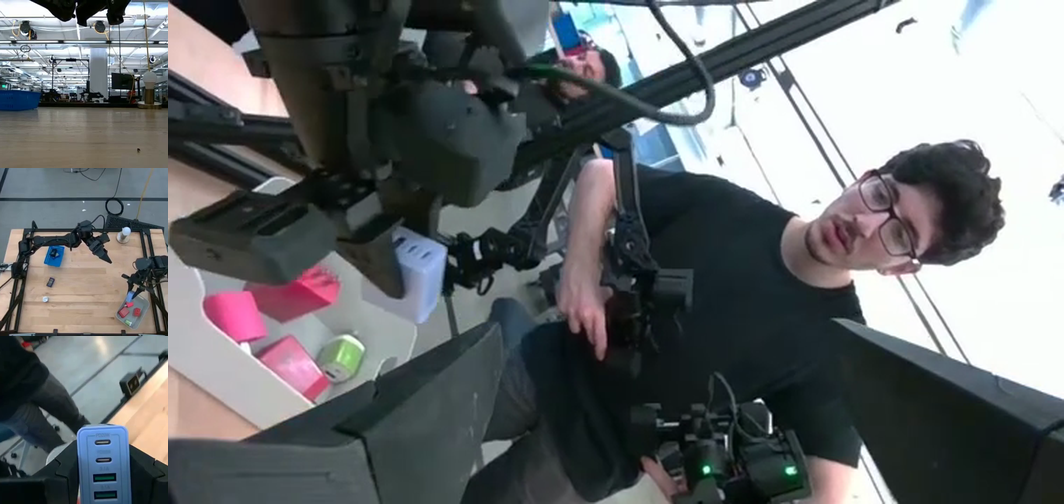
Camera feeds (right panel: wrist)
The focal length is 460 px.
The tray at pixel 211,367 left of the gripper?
yes
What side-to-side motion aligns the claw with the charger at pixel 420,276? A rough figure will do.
left by 13 centimetres
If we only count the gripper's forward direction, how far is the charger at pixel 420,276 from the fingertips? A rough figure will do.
16 centimetres
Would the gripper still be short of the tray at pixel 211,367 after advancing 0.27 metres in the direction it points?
no
